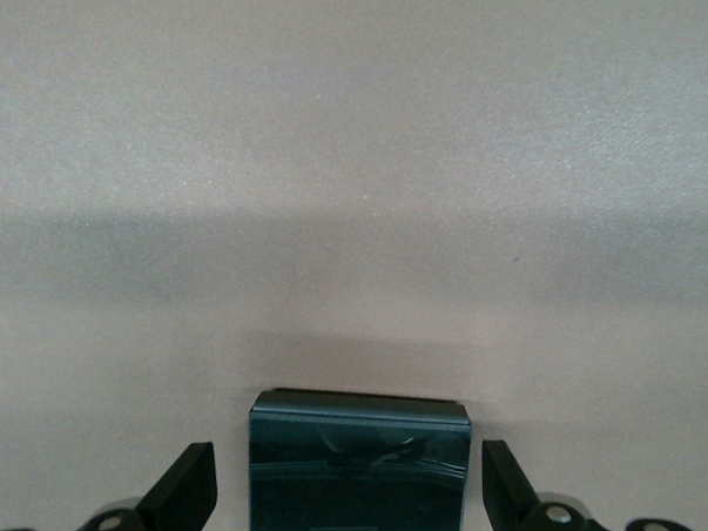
Q1. Is the black phone at <358, 493> less than 2.2 inches from the gripper's fingertips? Answer yes or no.
A1. yes

